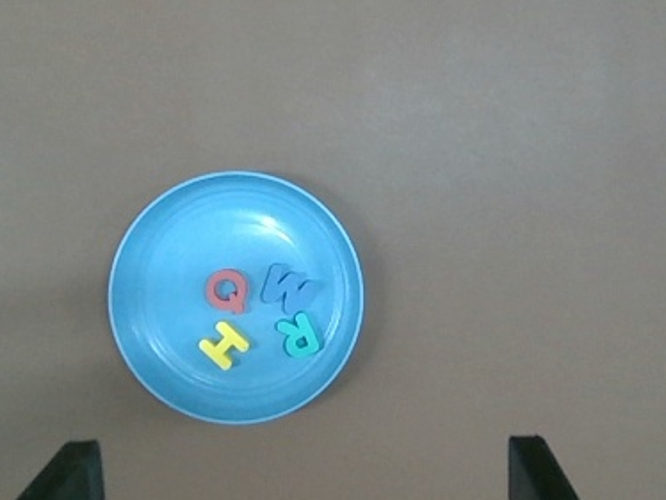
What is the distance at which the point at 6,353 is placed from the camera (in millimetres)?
572

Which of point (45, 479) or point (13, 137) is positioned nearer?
point (45, 479)

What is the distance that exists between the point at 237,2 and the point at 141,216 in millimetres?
187

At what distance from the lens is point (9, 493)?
0.583 meters

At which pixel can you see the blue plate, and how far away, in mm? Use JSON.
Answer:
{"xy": [269, 387], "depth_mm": 560}

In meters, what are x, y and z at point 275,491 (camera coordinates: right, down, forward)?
(-0.047, 0.198, 0.582)

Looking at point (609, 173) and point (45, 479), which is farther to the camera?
point (609, 173)

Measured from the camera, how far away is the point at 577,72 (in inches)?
21.56

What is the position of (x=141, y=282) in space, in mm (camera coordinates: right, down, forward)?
(-151, 25, 552)

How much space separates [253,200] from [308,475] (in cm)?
23.1

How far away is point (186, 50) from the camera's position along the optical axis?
548mm

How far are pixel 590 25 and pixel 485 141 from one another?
0.422 ft

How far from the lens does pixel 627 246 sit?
560 mm

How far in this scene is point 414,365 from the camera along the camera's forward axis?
1.871ft

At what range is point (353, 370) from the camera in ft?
1.873

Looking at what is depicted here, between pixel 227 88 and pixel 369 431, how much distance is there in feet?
0.994

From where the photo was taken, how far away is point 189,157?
1.824 ft
